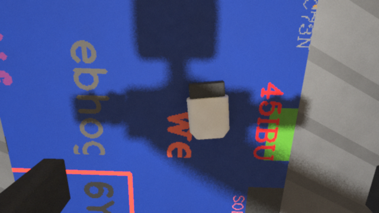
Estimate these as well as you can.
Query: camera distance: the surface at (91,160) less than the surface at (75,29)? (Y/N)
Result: N
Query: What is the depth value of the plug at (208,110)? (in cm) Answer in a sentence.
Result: The picture puts the plug at (208,110) at a depth of 17.8 centimeters.
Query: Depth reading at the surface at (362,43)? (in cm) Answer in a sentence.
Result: The depth of the surface at (362,43) is 17.4 centimeters.
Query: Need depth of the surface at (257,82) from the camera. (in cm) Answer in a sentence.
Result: The distance from the camera to the surface at (257,82) comes out to 18.1 centimeters.
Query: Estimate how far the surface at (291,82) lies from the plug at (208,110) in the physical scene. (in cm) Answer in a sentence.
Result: The real-world distance between the plug at (208,110) and the surface at (291,82) is approximately 6.5 centimeters.
